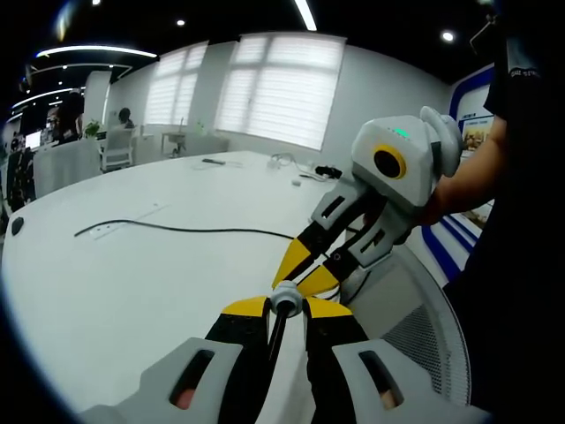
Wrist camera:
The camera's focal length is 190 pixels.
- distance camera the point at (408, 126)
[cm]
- Approximately 10.2 cm
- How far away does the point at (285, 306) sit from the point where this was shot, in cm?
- Approximately 10.4 cm
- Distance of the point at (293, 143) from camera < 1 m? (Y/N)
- N
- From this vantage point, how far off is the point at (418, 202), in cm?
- Approximately 11.6 cm
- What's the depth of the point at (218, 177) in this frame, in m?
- Approximately 0.933 m
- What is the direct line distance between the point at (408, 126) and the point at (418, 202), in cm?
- Approximately 5.7 cm
